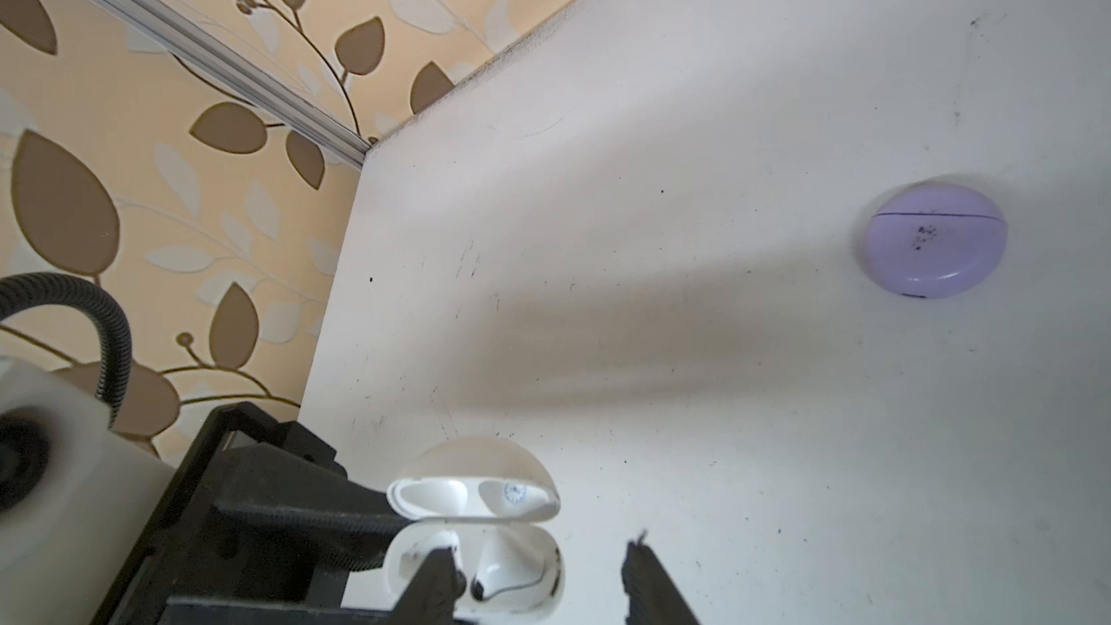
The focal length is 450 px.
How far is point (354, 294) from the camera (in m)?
0.596
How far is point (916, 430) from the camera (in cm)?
19.5
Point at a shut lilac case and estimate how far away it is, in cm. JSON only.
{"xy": [932, 240], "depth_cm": 19.4}
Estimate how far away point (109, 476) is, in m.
0.129
